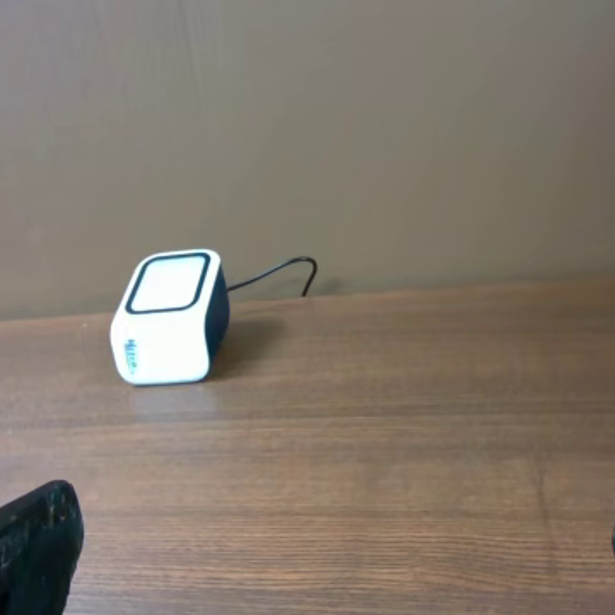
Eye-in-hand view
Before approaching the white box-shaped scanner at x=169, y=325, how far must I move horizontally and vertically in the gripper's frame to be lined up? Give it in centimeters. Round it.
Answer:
16 cm left / 15 cm down
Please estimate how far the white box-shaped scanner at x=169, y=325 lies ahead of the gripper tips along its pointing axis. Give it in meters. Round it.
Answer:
About 0.36 m
